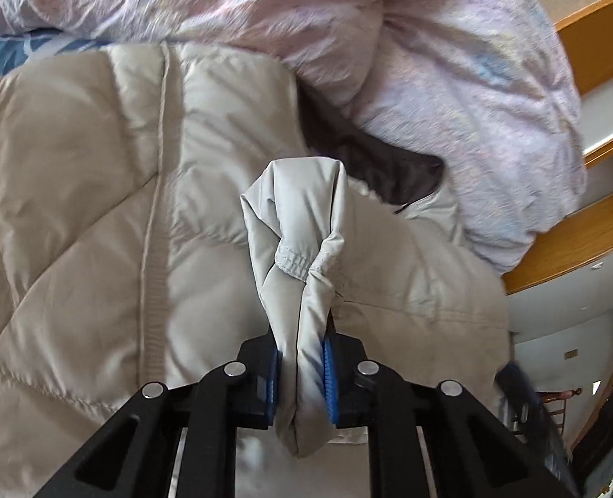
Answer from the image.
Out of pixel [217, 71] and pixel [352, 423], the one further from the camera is pixel [217, 71].
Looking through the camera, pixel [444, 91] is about 22.2 cm away.
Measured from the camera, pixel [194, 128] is 13.7 cm away.
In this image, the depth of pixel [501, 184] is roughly 27.9 cm.
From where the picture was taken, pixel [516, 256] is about 45.4 cm away.
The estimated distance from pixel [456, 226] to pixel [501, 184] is 9.0 cm.
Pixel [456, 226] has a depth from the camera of 30.2 cm.
